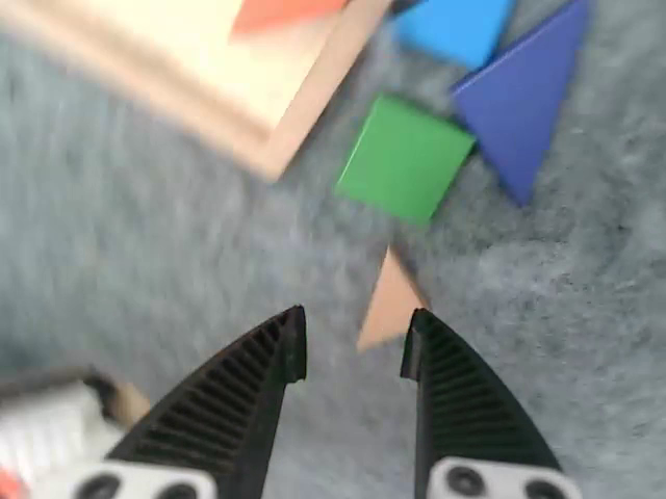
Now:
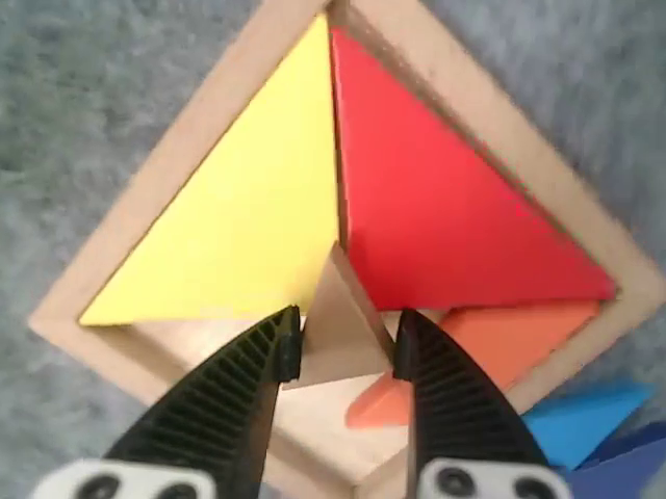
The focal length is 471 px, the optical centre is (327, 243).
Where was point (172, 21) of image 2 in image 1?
out of view
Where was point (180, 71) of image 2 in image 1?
out of view
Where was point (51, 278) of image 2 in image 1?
out of view
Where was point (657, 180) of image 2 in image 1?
out of view
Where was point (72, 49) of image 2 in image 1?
out of view
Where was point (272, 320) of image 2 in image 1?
on the gripper
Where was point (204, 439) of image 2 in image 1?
on the gripper
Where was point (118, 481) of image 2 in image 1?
on the gripper
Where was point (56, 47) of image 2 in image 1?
out of view
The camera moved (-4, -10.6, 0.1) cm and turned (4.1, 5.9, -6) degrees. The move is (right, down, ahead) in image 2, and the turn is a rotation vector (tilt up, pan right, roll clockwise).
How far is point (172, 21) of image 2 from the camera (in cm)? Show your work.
Match in image 1: out of view, so can't triangulate
Depth ≈ 10.8 cm
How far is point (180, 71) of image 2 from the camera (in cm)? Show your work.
Match in image 1: out of view, so can't triangulate
Depth ≈ 11.1 cm
